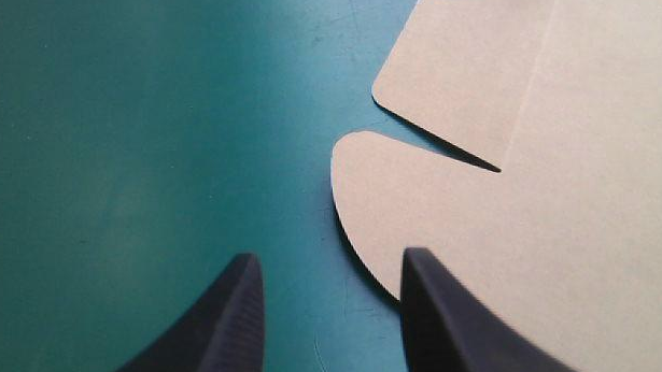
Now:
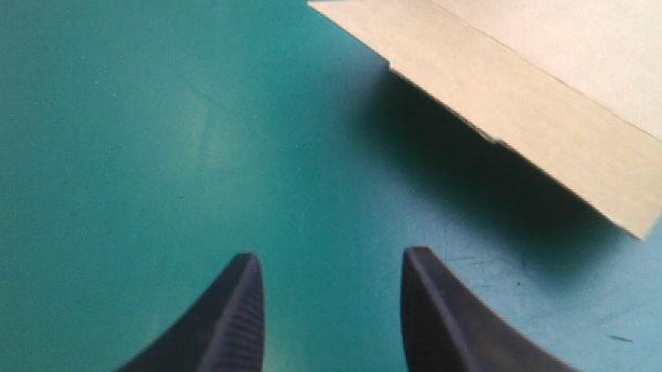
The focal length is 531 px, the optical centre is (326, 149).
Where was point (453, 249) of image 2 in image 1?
[353, 302]
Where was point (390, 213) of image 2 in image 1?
[295, 265]
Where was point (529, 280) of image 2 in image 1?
hidden
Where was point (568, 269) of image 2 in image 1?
hidden
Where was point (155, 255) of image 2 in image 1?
[45, 300]
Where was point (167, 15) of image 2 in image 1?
[96, 68]
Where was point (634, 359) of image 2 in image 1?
out of view
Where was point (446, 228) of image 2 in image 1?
[347, 281]
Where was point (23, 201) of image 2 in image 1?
out of view
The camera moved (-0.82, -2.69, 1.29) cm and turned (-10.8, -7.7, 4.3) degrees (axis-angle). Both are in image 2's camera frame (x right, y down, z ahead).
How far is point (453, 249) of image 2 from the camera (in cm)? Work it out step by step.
In image 1: (353, 302)
Lens distortion: small
Corrected for the turn = (353, 302) rotated by (10.8, 7.7, -4.3) degrees = (431, 195)
Shift in y = 195 - 249 = -54 px
Pixels from centre = 195 - 149 = 46 px
Depth = (focal length * move down - pixels from centre * move ahead) / shift = (531 * (-2.69) - 46 * 1.29) / (-54) = (-1428.39 - 59.34) / (-54) = -1487.73 / (-54) = 27.6 cm
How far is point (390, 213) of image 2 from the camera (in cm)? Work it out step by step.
In image 1: (295, 265)
Lens distortion: small
Corrected for the turn = (295, 265) rotated by (10.8, 7.7, -4.3) degrees = (371, 162)
Shift in y = 162 - 213 = -51 px
Pixels from centre = 162 - 149 = 13 px
Depth = (focal length * move down - pixels from centre * move ahead) / shift = (531 * (-2.69) - 13 * 1.29) / (-51) = (-1428.39 - 16.77) / (-51) = -1445.16 / (-51) = 28.3 cm
